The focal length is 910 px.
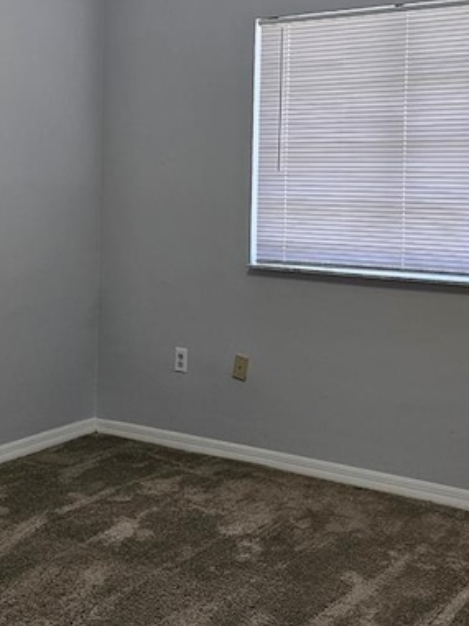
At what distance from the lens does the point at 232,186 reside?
4327 mm

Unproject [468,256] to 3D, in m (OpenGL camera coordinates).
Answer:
(0.96, 0.24, -3.79)

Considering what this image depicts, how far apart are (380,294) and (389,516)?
0.90m

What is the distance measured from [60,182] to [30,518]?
1.66 m

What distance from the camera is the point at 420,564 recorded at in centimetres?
330

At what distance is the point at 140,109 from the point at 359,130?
1.19 meters

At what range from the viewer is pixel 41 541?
11.2 feet

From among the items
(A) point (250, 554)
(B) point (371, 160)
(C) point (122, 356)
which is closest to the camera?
(A) point (250, 554)

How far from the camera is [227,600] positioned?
9.81 ft

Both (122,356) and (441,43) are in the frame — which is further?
(122,356)

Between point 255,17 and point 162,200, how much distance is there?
3.33 feet

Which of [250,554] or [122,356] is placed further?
[122,356]

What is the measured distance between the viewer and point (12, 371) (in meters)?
4.33

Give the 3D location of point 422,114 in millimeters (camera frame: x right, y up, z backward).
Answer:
(796, 841, -3817)

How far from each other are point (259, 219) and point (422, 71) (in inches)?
40.6

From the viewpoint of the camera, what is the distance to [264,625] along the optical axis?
112 inches

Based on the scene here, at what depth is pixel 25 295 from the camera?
436 centimetres

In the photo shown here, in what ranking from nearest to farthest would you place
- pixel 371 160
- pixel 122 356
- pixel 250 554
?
pixel 250 554 → pixel 371 160 → pixel 122 356

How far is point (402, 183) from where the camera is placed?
3.91 meters

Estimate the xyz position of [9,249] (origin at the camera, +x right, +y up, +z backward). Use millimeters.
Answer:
(-1056, 299, -4250)

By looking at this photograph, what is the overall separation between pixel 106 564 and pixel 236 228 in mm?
1729

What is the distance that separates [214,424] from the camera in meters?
4.50

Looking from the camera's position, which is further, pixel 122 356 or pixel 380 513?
pixel 122 356
